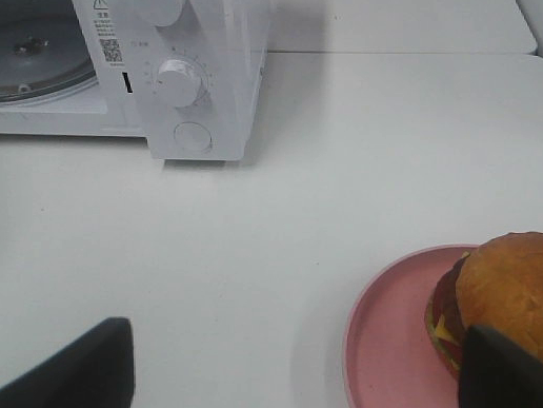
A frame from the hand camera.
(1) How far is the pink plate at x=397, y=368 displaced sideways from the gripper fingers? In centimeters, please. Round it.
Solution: right 7 cm
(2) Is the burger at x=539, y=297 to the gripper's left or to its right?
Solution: right
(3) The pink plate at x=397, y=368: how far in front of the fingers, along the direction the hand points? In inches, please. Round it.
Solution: 8 in
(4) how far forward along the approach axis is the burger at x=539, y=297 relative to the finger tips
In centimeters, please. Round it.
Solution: 16 cm
